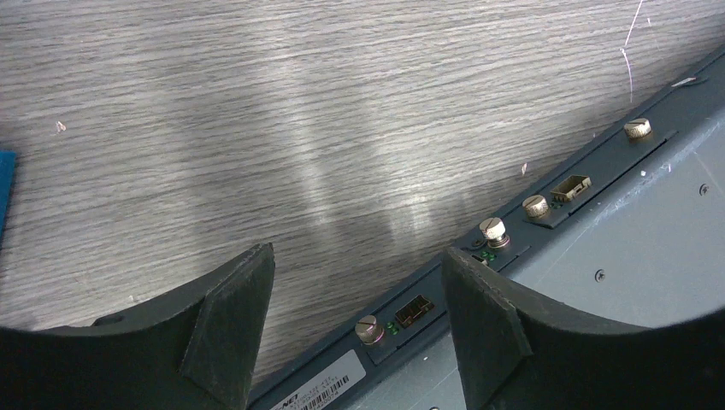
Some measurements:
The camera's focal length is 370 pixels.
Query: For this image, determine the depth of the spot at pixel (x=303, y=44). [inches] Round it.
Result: roughly 6 in
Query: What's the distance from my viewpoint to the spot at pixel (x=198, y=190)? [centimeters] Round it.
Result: roughly 15 cm
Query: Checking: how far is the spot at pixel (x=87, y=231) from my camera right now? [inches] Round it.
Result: roughly 5 in
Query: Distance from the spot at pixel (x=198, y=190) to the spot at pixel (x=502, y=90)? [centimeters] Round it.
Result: roughly 15 cm
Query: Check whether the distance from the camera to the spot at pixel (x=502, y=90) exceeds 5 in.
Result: yes
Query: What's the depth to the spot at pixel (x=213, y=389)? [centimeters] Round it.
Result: roughly 9 cm
